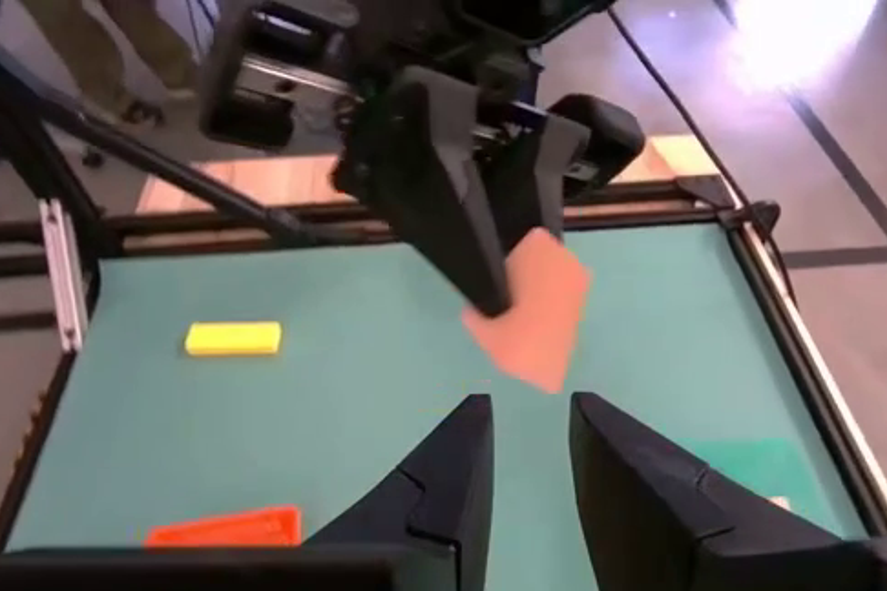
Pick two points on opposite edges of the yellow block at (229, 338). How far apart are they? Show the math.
Actual span ~ 9.6 cm
Opposite edges: (187, 338), (280, 338)
Apparent span = 280 - 187 = 93 px
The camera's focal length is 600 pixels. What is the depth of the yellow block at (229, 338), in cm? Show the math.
Distance from the camera = focal length * actual span / apparent span = 600 * 9.6 / 93 = 61.9 cm
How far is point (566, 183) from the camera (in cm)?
28.2
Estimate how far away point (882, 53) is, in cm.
283.5
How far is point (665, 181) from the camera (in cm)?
77.2
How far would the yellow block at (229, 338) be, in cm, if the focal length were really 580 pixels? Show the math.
Distance from the camera = focal length * actual span / apparent span = 580 * 9.6 / 93 = 59.9 cm
